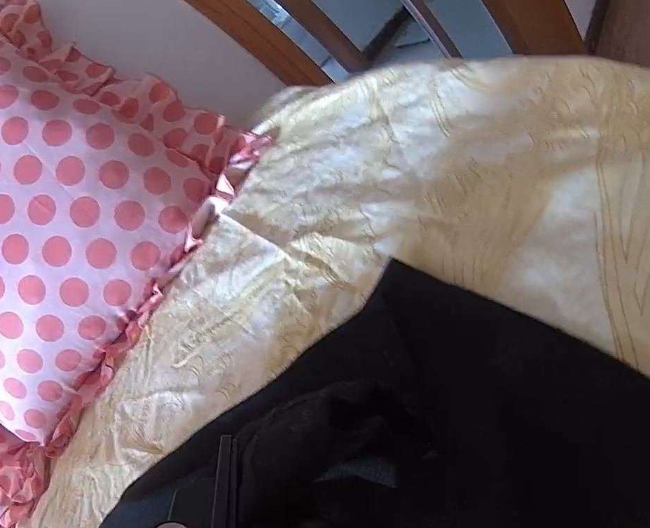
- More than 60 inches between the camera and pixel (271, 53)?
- No.
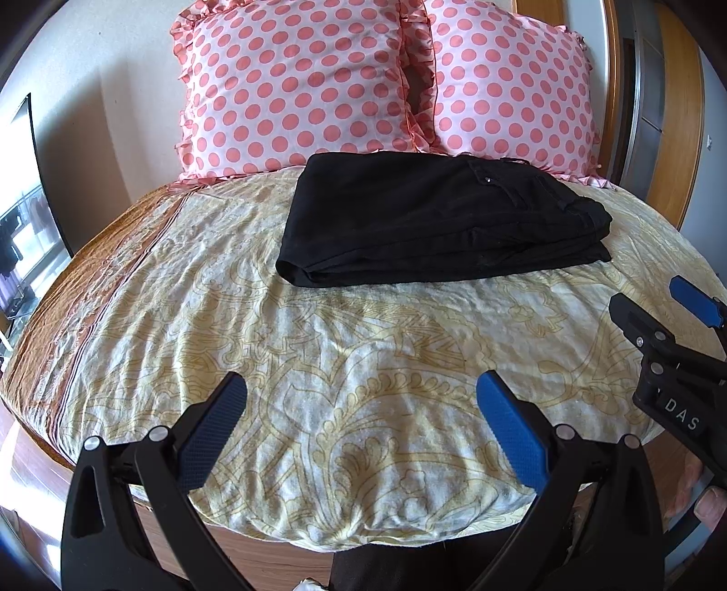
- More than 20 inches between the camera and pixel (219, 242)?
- No.
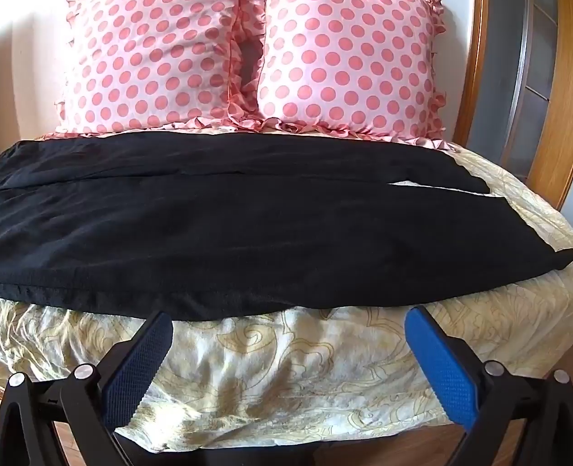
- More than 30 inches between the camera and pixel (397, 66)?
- No.
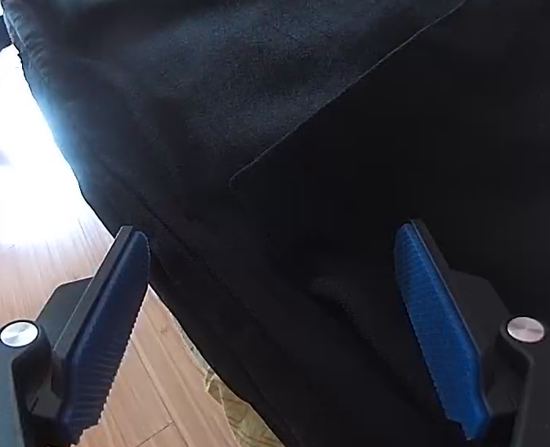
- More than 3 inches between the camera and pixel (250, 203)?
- Yes.
